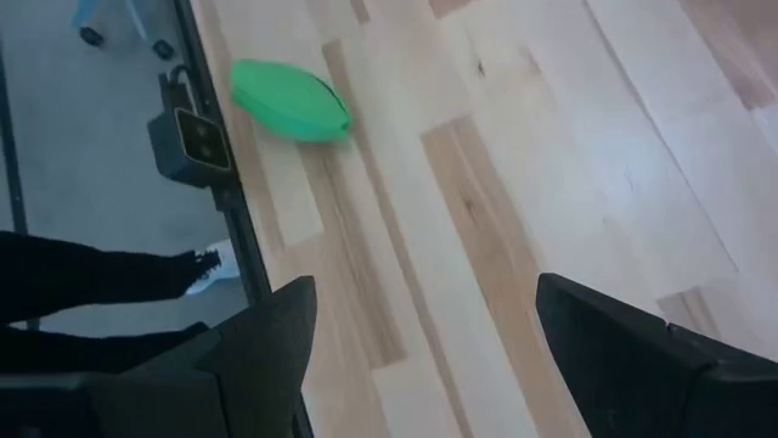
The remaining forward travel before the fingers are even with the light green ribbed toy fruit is 7.0 in.
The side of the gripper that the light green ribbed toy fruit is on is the left.
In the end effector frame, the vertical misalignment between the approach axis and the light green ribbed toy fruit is 1.5 in up.
